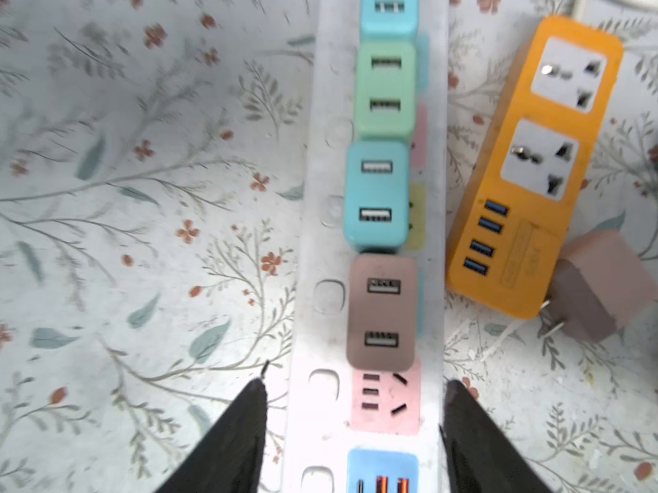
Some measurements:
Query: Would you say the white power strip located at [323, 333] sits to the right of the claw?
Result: nope
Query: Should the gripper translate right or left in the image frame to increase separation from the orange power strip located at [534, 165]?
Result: left
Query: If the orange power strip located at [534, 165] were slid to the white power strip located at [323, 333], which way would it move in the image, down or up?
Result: down
